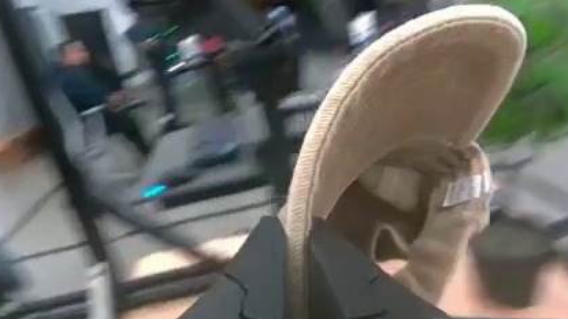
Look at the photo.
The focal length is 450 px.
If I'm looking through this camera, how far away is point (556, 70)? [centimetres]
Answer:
45.7 centimetres
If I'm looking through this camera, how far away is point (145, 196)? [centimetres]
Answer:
114.8 centimetres
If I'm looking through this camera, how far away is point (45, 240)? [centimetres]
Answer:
331.0 centimetres
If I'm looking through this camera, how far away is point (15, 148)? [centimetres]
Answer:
533.5 centimetres
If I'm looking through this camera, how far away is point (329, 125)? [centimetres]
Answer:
10.0 centimetres
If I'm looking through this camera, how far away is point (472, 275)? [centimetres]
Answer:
67.6 centimetres
